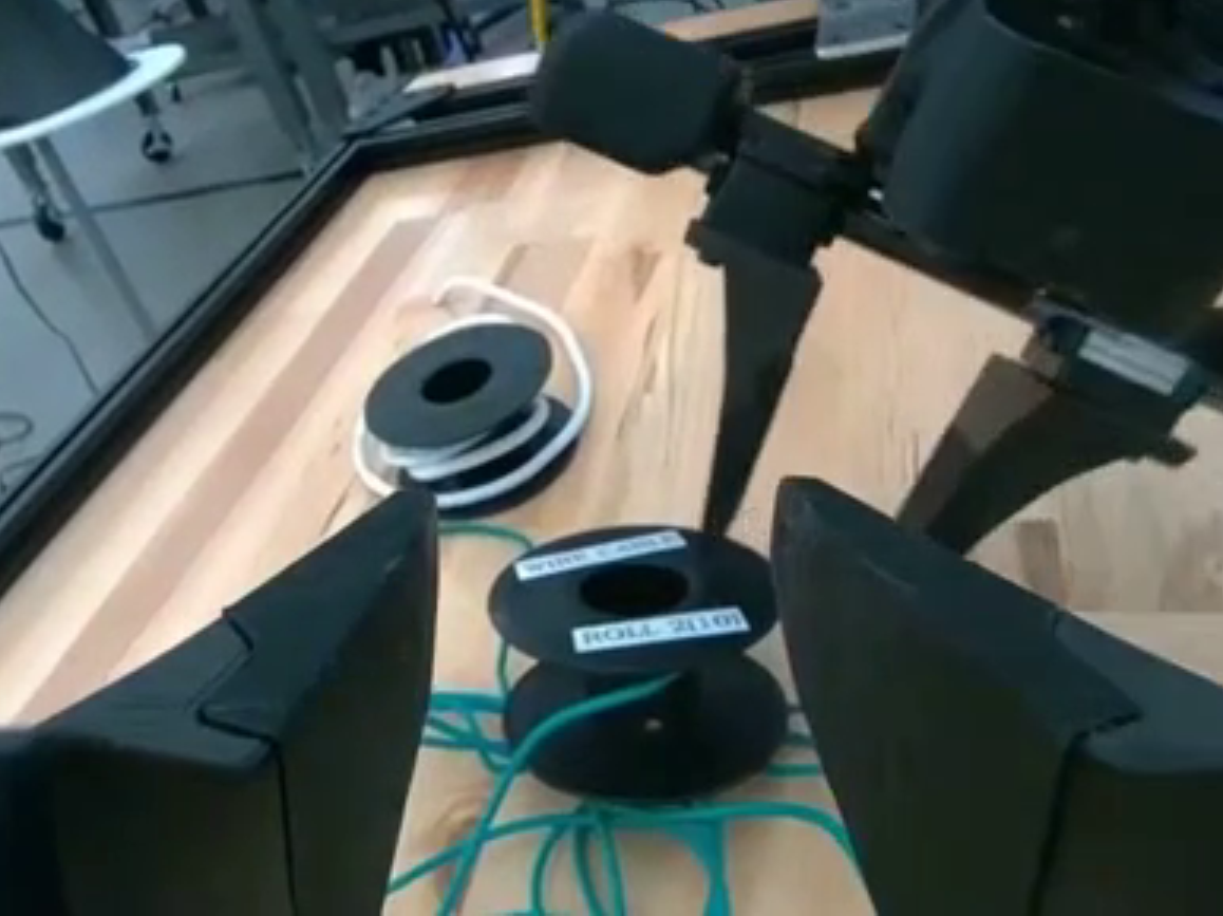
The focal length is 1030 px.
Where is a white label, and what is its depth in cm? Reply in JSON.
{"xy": [698, 625], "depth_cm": 21.8}
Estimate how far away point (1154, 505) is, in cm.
26.5
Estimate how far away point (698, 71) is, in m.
0.205
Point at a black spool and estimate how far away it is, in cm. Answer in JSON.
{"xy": [628, 603], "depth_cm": 23.9}
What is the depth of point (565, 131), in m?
0.210
